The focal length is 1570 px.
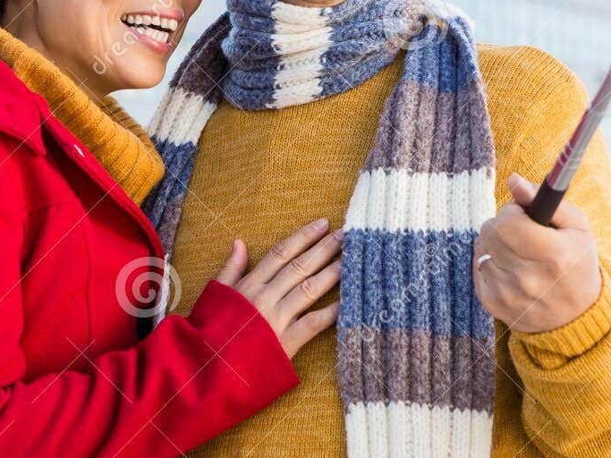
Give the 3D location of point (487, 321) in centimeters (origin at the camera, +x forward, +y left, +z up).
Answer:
(169, -19, -10)

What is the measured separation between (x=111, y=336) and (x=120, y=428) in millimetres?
168

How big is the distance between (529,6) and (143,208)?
32.8 m

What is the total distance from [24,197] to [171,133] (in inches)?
14.0

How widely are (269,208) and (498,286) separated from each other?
42cm

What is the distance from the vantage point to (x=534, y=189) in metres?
1.49

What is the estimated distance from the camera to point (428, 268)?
171 cm

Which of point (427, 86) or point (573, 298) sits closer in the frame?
point (573, 298)

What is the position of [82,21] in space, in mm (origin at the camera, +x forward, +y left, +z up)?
(1886, 269, 250)

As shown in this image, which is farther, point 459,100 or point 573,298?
point 459,100

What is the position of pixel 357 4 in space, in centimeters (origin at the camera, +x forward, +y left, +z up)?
(190, -6, 27)

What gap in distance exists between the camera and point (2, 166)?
5.46 feet

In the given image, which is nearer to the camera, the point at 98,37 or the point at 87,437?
the point at 87,437

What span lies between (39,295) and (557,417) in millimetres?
561

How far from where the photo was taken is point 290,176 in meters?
1.86

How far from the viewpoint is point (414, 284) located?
1700 millimetres

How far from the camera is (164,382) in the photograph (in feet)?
5.39

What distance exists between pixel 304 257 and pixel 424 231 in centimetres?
14

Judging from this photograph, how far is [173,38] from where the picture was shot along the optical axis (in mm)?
1980

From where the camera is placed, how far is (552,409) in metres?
1.60

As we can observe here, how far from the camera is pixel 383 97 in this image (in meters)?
1.87
